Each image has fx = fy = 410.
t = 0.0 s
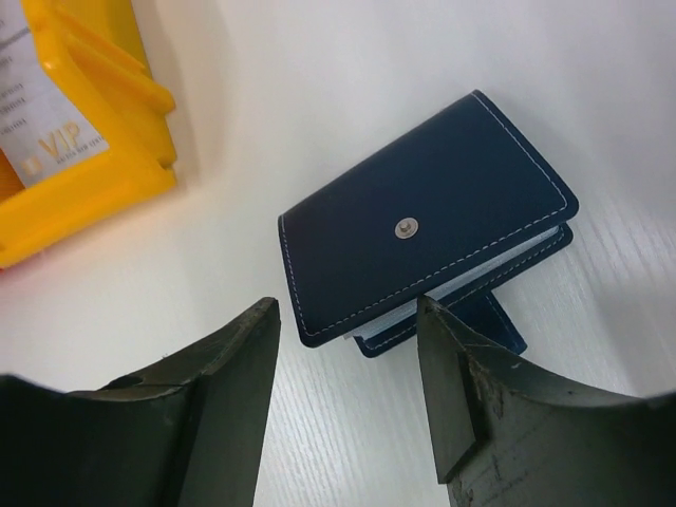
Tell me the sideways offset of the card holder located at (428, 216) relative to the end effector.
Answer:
Maybe 30 millimeters right.
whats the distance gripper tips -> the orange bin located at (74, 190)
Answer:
About 146 millimeters.
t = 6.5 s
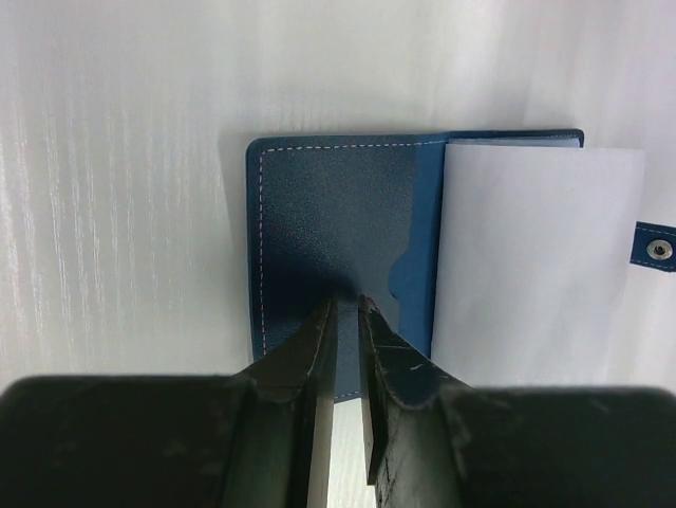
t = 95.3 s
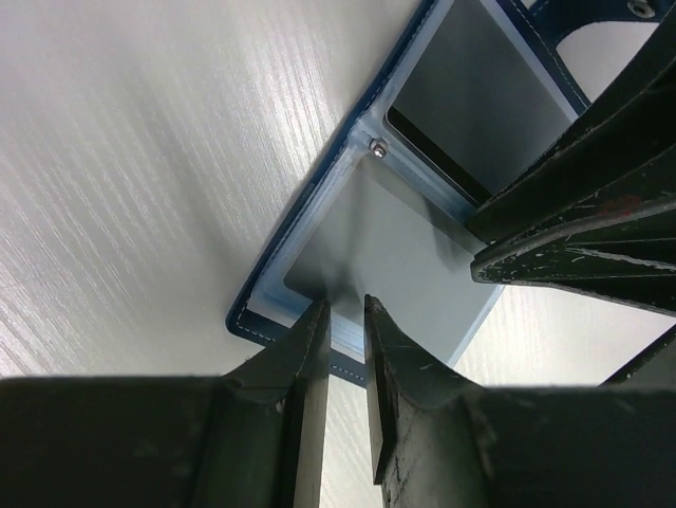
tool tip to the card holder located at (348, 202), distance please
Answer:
Estimated at 38 millimeters.
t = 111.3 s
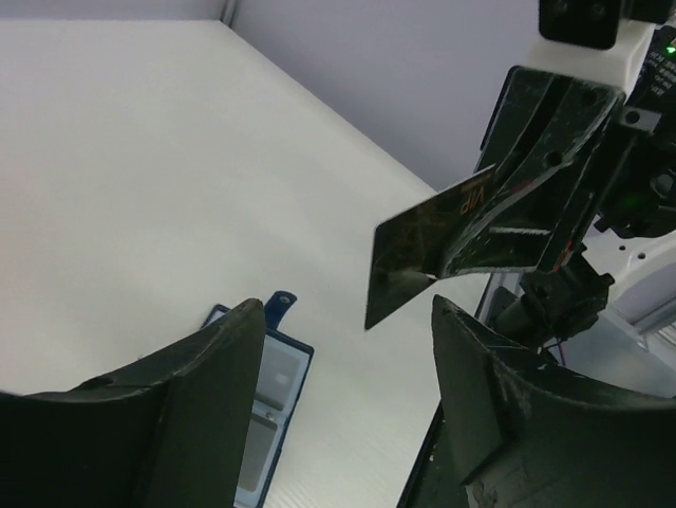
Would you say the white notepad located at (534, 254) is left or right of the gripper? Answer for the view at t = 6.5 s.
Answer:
Right, judging by the image.
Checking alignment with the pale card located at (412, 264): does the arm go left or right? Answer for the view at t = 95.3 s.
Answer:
Right.
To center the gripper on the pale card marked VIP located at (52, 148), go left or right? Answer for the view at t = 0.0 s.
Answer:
Left.
